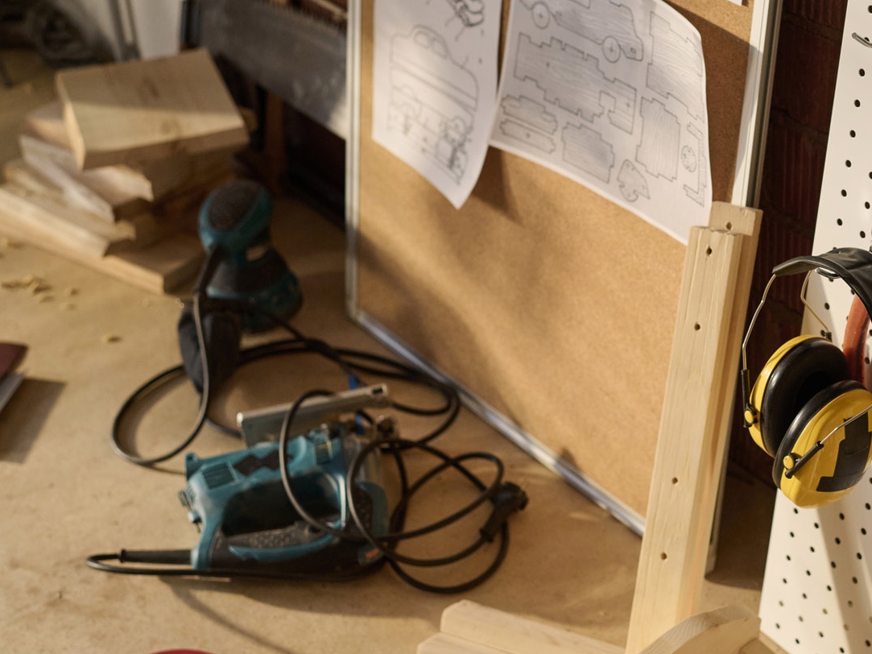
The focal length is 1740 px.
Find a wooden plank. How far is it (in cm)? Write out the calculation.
Pixel: (686, 443)
Opposite edges: (638, 652), (718, 230)
Size in pixels = √((718 - 638)² + (652 - 230)²) = 430 px
Real size ≈ 30.5 cm
Distance from the camera = focal length × real size / size in pixels = 1740 × 30.5 / 430 = 123.4 cm
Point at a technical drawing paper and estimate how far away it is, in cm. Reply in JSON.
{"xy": [433, 32], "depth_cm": 152.2}
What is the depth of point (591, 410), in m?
1.466
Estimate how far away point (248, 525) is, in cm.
140.6
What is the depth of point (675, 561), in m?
1.241
